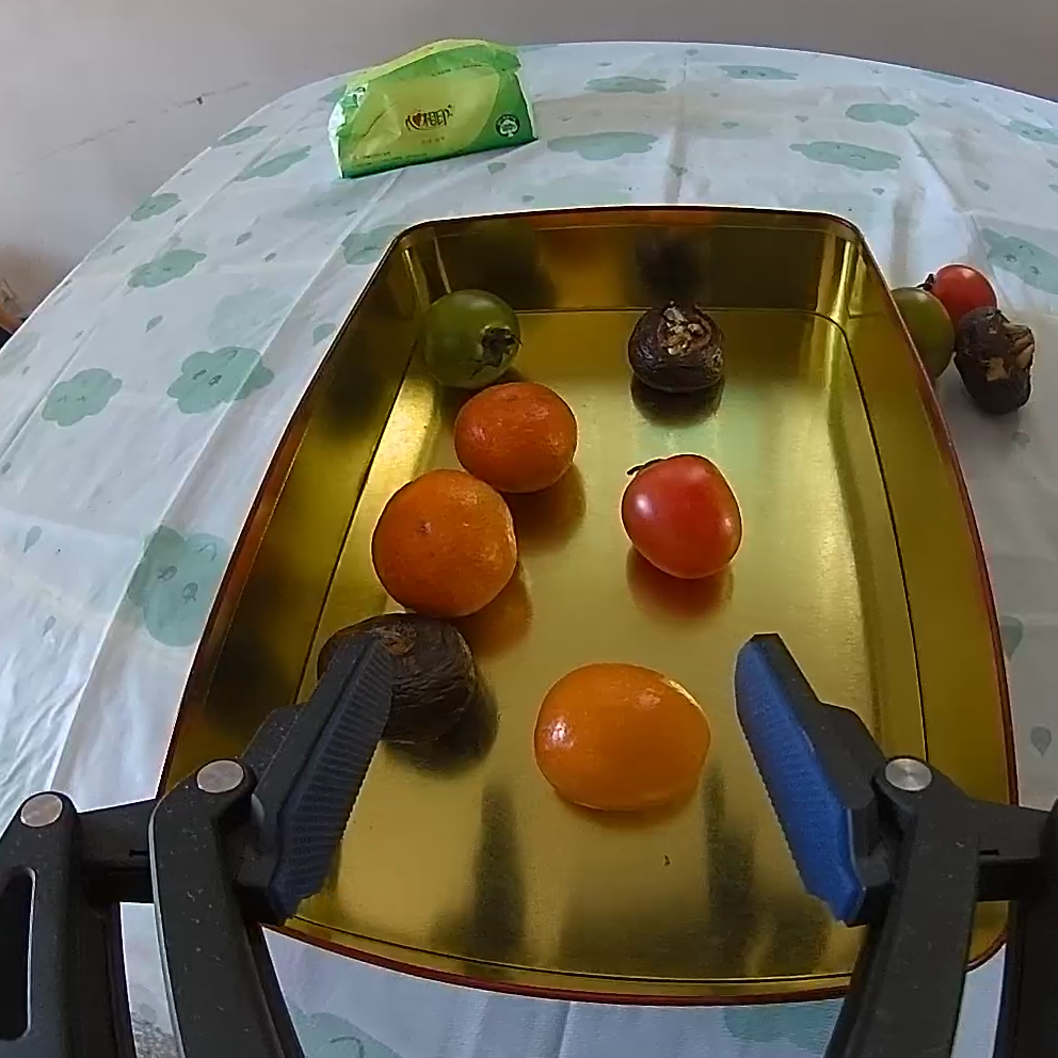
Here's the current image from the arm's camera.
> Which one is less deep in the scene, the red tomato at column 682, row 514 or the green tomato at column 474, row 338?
The red tomato is nearer the lens.
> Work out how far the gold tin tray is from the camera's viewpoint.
It's roughly 5.7 in from the lens.
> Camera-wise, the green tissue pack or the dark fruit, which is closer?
The dark fruit sits closer.
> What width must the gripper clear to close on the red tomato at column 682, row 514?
Close to 1.2 in.
